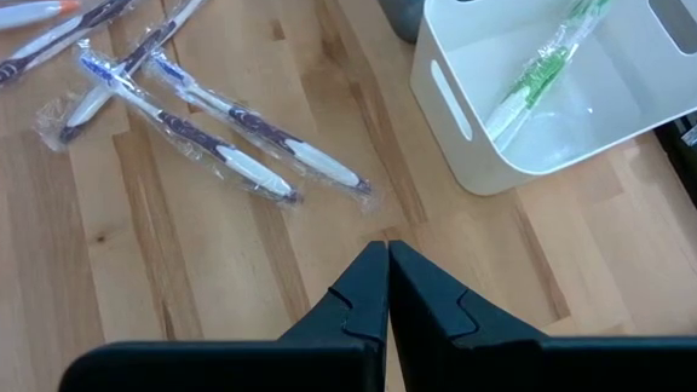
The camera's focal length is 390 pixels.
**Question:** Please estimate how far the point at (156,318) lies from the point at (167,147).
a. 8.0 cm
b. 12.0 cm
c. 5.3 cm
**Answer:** b

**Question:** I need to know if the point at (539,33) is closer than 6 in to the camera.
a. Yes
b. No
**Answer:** b

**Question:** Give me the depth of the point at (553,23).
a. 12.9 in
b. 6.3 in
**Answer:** a

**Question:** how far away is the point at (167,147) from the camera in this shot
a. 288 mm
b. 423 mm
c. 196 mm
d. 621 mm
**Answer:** a

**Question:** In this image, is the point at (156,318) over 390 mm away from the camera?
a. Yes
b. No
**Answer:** b

